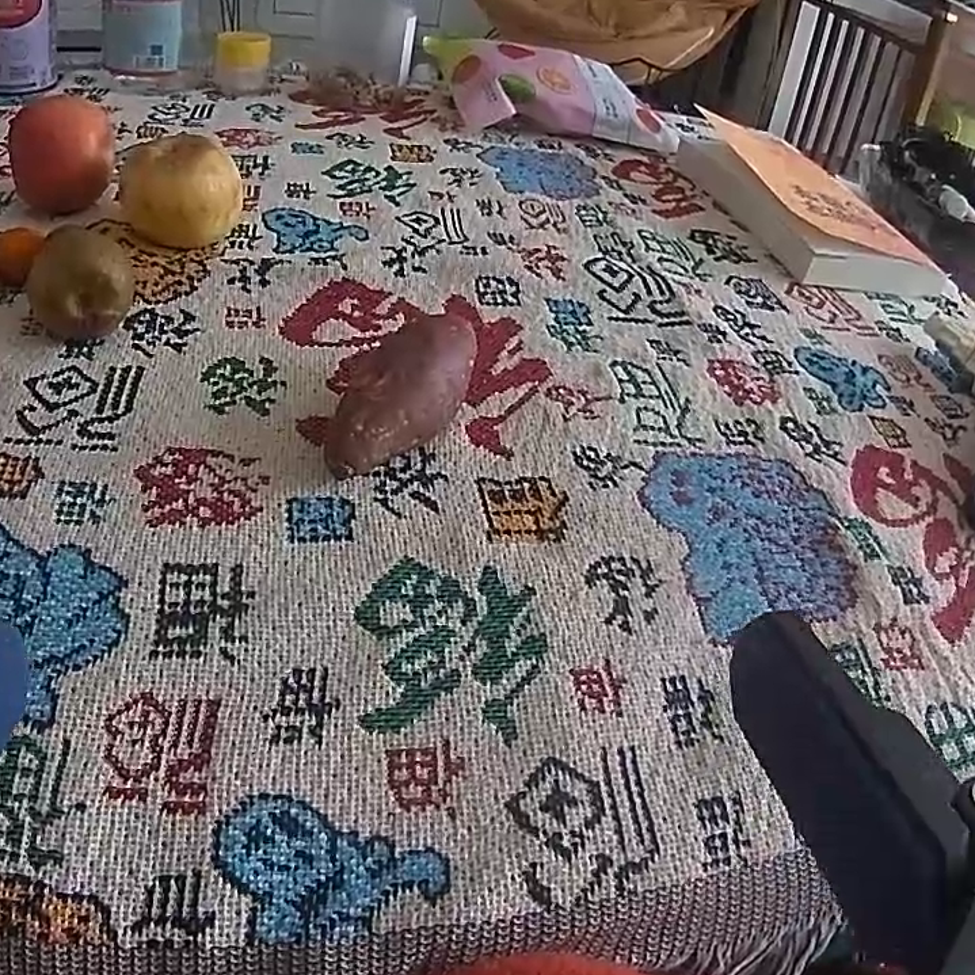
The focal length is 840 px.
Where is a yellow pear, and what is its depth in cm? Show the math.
Position in the image: (182, 187)
Opposite edges: (118, 191), (243, 191)
Size in pixels = 243 − 118 = 125 px
Real size ≈ 6.6 cm
Depth = focal length × real size ÷ size in pixels = 840 × 6.6 ÷ 125 = 44.4 cm
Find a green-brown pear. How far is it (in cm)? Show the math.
Position in the image: (80, 282)
Opposite edges: (62, 343), (100, 228)
Size in pixels = √((100 − 62)² + (343 − 228)²) = 121 px
Real size ≈ 5.3 cm
Depth = focal length × real size ÷ size in pixels = 840 × 5.3 ÷ 121 = 36.8 cm
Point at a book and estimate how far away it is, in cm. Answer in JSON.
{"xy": [810, 219], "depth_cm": 50.4}
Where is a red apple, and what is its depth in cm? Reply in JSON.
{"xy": [60, 153], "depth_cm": 42.4}
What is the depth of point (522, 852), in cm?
19.4
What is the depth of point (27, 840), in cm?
17.9
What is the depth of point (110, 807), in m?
0.19
